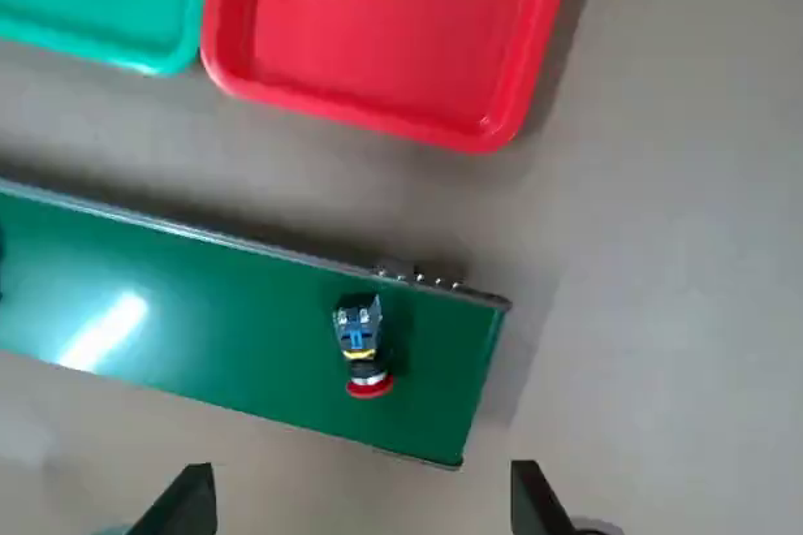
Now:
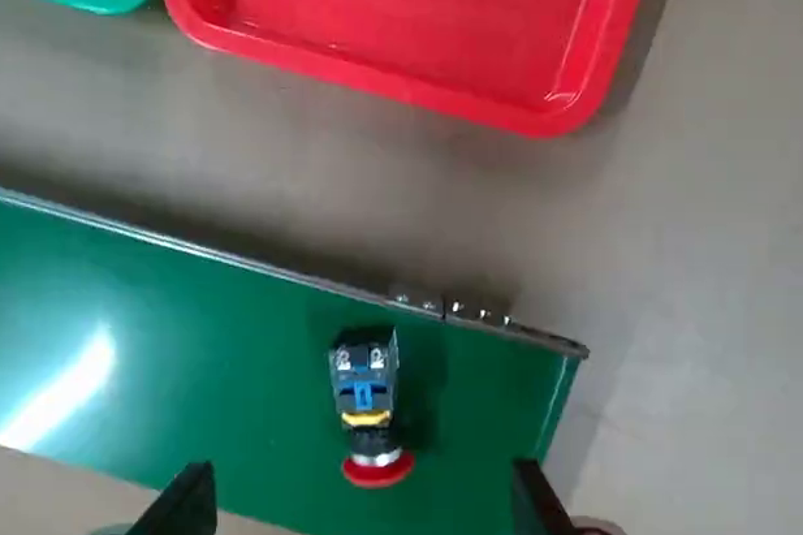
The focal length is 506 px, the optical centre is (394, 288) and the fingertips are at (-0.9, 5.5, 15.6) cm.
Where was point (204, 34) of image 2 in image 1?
[234, 89]
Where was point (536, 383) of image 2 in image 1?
[477, 327]
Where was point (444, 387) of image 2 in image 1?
[412, 331]
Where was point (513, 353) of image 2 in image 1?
[459, 308]
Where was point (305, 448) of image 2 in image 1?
[319, 374]
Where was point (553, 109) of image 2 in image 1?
[486, 135]
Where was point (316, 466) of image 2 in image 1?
[327, 386]
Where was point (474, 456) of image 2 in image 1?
[436, 377]
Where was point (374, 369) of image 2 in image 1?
[363, 322]
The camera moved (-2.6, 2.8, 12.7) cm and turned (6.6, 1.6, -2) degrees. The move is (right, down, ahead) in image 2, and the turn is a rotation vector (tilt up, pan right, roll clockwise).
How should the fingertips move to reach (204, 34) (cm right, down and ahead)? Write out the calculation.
Match in image 1: (234, 89)
Lens distortion: small
With the camera's turn undone = (234, 89) rotated by (-6.6, -1.6, 2) degrees = (231, 147)
Disparity in y = 147 - 34 = 113 px
Pixels from centre = 147 - 288 = -141 px
Depth = (focal length * move down - pixels from centre * move ahead) / disparity = (506 * 2.8 - (-141) * 12.7) / 113 = (1416.8 - (-1790.7)) / 113 = 3207.5 / 113 = 28.4 cm
Right of the camera ≈ -10.8 cm
Down from the camera ≈ -14.4 cm
From the fingertips = (right, down, depth) - fingertips = (-10.8, -14.4, 28.4) - (-0.9, 5.5, 15.6) = (-9.9, -19.9, 12.8) cm
If I closed now, would that point be between the fingertips? no
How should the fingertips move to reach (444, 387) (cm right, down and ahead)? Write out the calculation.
Match in image 1: (412, 331)
Lens distortion: small
With the camera's turn undone = (412, 331) rotated by (-6.6, -1.6, 2) degrees = (395, 391)
Disparity in x = 395 - 444 = -49 px
Pixels from centre = 395 - 394 = 1 px
Depth = (focal length * move right - pixels from centre * move ahead) / disparity = (506 * (-2.6) - 1 * 12.7) / (-49) = (-1315.6 - 12.7) / (-49) = -1328.3 / (-49) = 27.1 cm
Right of the camera = (x - centre x) * depth / focal length = (444 - 394) * 27.1 / 506 = 2.7 cm
Down from the camera = (y - centre y) * depth / focal length = (387 - 288) * 27.1 / 506 = 5.3 cm
From the fingertips = (right, down, depth) - fingertips = (2.7, 5.3, 27.1) - (-0.9, 5.5, 15.6) = (3.6, -0.2, 11.5) cm
If I closed now, would that point be between the fingertips? no
